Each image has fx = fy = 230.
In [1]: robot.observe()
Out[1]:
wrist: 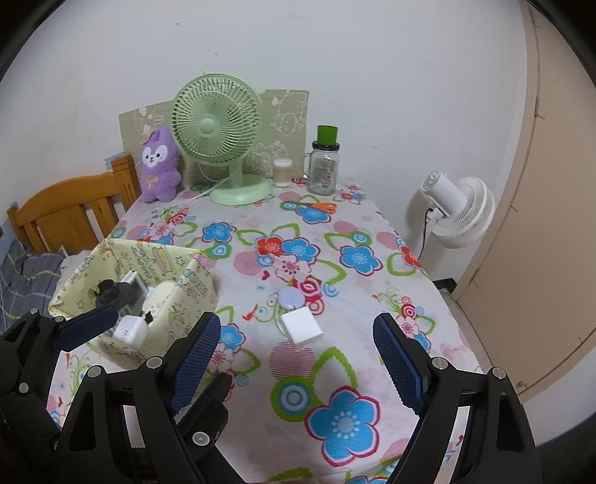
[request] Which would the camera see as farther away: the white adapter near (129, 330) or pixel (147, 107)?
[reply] Pixel (147, 107)
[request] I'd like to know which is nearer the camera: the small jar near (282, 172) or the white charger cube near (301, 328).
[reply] The white charger cube
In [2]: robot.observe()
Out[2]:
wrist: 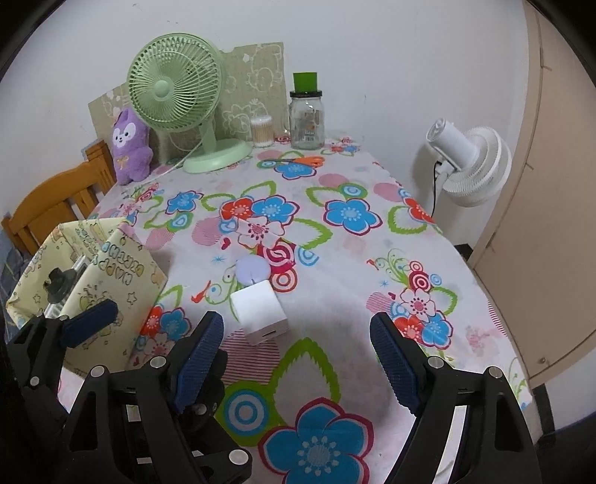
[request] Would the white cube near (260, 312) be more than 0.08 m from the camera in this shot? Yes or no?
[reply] Yes
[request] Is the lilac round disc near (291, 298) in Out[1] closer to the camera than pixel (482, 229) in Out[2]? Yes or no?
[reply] Yes
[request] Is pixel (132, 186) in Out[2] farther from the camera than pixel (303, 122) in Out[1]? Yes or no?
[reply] No
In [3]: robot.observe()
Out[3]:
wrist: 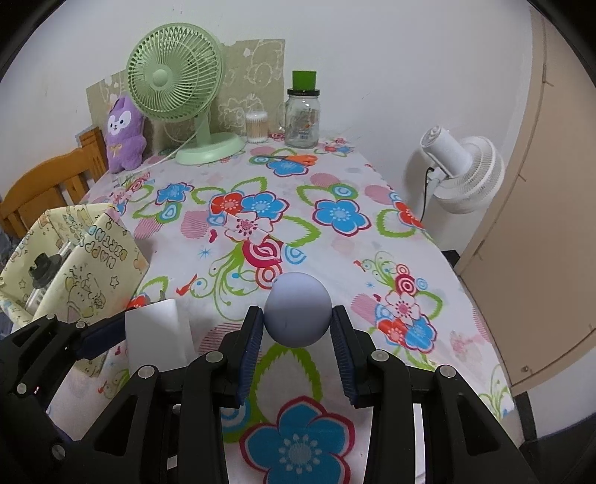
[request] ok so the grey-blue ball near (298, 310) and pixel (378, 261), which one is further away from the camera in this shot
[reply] Pixel (378, 261)
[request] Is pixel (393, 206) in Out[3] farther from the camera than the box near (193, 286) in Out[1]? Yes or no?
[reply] Yes
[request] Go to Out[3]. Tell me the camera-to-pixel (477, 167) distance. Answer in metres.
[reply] 0.464 m
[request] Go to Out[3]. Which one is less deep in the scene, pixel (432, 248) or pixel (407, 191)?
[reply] Pixel (432, 248)
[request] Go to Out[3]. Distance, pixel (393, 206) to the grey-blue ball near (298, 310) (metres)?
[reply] 0.287 m
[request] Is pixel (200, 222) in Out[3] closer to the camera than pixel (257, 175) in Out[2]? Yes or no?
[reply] Yes
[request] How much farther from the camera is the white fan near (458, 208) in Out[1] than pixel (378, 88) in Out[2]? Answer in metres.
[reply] 0.121 m
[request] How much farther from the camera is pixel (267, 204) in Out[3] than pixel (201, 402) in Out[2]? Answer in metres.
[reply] 0.243 m
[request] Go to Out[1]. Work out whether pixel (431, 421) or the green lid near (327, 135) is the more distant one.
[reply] The green lid near (327, 135)
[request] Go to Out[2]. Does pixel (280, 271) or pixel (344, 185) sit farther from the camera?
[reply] Pixel (344, 185)
